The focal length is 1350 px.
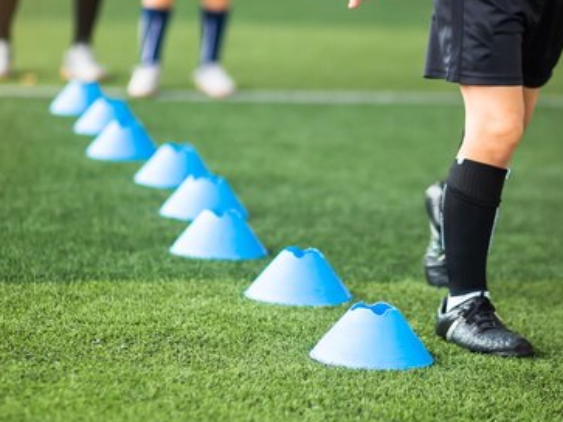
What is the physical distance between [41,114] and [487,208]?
156 inches

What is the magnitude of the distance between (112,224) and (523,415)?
2.21m

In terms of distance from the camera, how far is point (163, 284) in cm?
413

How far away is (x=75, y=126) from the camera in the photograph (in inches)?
269

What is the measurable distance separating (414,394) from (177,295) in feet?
3.37

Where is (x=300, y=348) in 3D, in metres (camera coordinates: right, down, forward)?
(0.05, 0.36, 3.55)

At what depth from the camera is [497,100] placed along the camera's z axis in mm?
3648

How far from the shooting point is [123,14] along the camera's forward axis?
41.4 feet

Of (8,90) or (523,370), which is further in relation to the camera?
(8,90)

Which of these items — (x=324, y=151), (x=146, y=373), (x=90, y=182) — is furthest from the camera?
(x=324, y=151)

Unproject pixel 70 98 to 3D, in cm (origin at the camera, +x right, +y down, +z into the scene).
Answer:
(-113, -60, 732)

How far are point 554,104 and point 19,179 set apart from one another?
13.8ft

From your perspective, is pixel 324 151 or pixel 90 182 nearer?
pixel 90 182

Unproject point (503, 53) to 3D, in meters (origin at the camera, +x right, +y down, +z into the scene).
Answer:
(0.59, -0.42, 3.62)

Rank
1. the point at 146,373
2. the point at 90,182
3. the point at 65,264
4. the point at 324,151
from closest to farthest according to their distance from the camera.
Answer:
1. the point at 146,373
2. the point at 65,264
3. the point at 90,182
4. the point at 324,151

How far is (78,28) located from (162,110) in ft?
3.89

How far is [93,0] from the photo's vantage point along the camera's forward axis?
8.52 metres

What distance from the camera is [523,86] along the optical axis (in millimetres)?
3927

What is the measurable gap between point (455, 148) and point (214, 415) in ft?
14.1

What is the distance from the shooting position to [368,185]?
6.03 metres

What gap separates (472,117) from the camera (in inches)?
146

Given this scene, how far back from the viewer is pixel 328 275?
4.08 meters

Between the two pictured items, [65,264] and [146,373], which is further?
[65,264]
